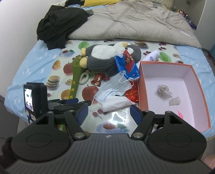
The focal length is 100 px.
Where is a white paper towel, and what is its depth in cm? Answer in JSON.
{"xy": [115, 103], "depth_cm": 40.8}
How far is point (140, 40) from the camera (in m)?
0.663
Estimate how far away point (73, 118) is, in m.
0.077
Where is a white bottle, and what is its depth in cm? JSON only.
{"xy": [153, 55], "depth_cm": 51.7}
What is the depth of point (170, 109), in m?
0.400
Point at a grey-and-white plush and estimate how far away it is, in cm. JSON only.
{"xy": [107, 57], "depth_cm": 46.9}
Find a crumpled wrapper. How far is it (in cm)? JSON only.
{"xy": [163, 90], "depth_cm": 40.6}
